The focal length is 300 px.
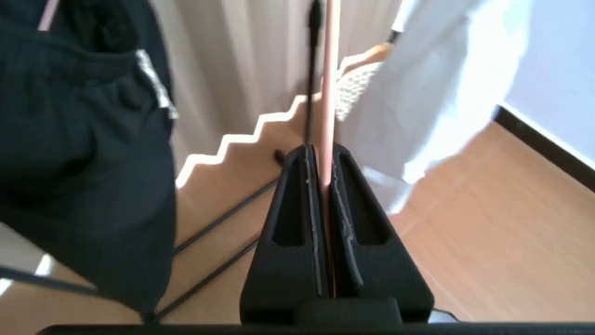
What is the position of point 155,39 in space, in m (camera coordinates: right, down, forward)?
(-0.208, -0.194, 0.453)

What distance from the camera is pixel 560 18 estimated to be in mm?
1008

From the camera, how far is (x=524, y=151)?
52.22 inches

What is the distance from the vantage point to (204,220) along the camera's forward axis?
3.960 ft

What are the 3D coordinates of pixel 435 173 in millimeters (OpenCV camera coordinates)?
(608, 22, 1299)

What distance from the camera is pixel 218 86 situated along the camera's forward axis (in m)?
1.063

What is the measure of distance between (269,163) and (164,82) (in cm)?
84.9

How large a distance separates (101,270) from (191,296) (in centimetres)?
68.3

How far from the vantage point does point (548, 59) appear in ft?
3.599

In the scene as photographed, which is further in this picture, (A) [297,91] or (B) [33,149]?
(A) [297,91]

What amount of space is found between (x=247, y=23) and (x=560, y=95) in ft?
3.867

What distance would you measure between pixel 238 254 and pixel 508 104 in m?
1.312

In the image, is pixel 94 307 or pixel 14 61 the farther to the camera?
pixel 94 307

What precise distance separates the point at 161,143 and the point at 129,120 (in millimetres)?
103

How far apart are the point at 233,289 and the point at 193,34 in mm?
846

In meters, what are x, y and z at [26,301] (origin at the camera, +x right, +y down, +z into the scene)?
(-0.976, 0.487, 1.099)

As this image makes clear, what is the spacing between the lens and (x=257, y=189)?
1.261m

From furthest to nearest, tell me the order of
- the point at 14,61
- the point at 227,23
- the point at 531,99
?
1. the point at 531,99
2. the point at 227,23
3. the point at 14,61

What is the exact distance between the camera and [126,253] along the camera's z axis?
48.6cm

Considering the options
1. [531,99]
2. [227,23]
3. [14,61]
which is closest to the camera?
[14,61]

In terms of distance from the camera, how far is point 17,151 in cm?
27.1

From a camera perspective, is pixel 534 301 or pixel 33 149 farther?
pixel 534 301

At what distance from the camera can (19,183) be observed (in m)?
0.289
